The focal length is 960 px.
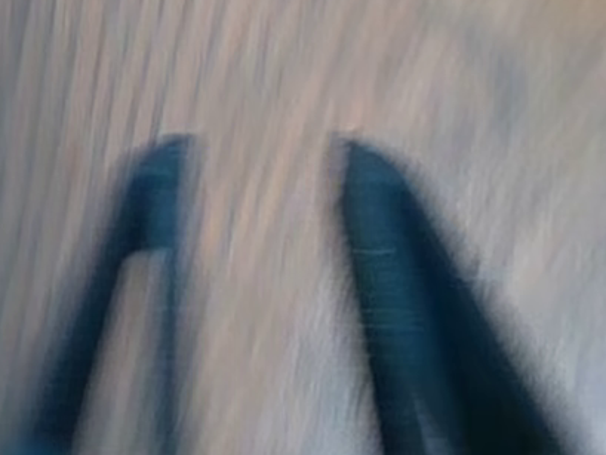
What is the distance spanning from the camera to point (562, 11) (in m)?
0.235

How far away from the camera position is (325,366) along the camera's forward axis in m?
0.344

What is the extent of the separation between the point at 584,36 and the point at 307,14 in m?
0.067

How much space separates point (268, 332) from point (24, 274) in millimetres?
86

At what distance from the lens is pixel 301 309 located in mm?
321

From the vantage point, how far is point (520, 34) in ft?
0.789

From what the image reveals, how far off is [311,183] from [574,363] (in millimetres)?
117

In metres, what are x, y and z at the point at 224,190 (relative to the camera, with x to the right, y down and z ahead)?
(-0.024, -0.011, 0.285)

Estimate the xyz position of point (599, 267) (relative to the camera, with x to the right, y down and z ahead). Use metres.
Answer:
(0.087, 0.012, 0.298)

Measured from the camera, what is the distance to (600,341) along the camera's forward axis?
1.062 ft

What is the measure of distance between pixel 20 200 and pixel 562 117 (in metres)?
0.161

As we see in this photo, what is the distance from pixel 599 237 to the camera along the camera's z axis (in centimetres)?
28.9

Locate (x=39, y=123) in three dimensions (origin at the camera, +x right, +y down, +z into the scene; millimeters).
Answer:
(-77, -30, 269)

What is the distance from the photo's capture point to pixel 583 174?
10.72 inches

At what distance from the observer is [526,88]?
252mm

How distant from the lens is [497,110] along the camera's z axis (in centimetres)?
25.8
